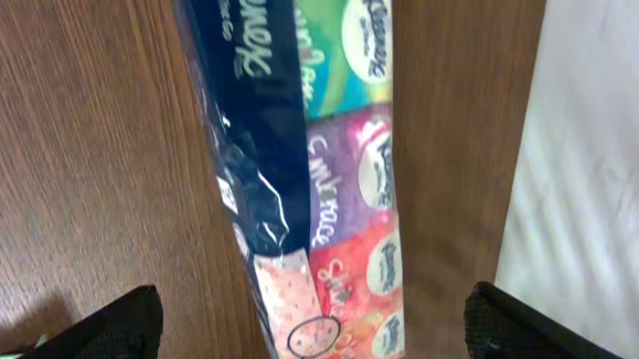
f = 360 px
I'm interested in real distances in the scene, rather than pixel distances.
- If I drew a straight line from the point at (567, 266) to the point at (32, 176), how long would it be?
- Approximately 33.8 cm
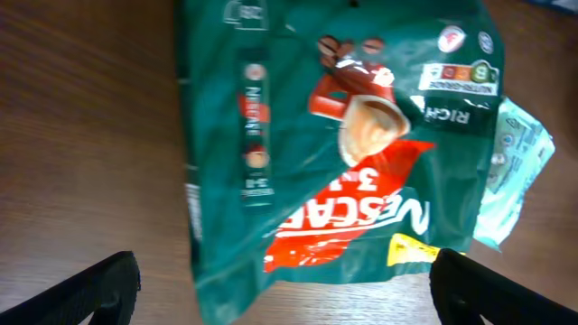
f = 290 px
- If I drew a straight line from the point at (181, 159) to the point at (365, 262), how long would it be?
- Approximately 15.4 cm
